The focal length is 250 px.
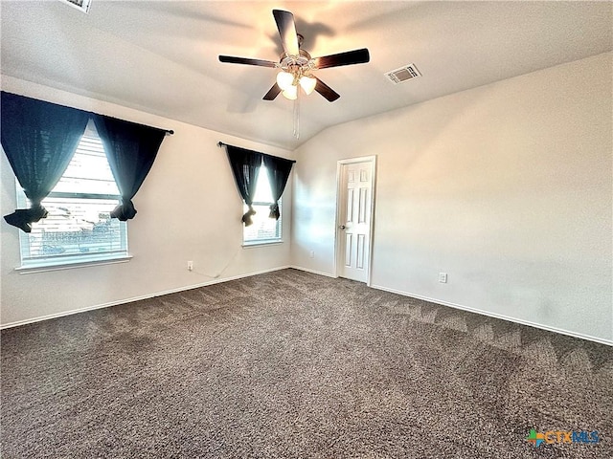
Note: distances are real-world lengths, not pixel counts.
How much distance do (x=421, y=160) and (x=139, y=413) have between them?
12.8ft

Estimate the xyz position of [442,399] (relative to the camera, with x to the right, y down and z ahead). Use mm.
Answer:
(914, 1138, 1682)

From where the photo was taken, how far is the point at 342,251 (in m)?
4.59

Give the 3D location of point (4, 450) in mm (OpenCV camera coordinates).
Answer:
(-1514, 1111, 1259)

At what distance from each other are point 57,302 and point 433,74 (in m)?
4.85

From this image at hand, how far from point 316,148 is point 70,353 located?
4.29 m

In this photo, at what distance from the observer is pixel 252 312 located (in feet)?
9.92

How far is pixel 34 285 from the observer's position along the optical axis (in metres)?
2.59

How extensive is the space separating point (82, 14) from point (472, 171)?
4.17m

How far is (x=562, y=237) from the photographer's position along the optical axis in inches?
102

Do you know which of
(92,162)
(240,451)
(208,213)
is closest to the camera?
(240,451)

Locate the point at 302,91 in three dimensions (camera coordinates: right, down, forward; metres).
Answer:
(-0.06, -1.89, 3.43)

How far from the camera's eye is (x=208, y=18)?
212 cm

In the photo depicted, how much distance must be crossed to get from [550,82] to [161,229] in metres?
4.84

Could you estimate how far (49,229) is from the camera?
2.67m

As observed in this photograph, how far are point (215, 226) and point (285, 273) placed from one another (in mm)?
1581

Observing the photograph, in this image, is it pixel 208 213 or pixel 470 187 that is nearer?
pixel 470 187

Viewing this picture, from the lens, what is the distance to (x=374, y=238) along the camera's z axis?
4031 millimetres

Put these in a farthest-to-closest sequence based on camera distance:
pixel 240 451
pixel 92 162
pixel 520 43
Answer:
pixel 92 162
pixel 520 43
pixel 240 451

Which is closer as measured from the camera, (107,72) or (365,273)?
(107,72)

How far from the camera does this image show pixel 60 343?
2234 millimetres

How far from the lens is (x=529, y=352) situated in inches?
89.9

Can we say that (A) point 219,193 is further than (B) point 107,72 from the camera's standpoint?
Yes
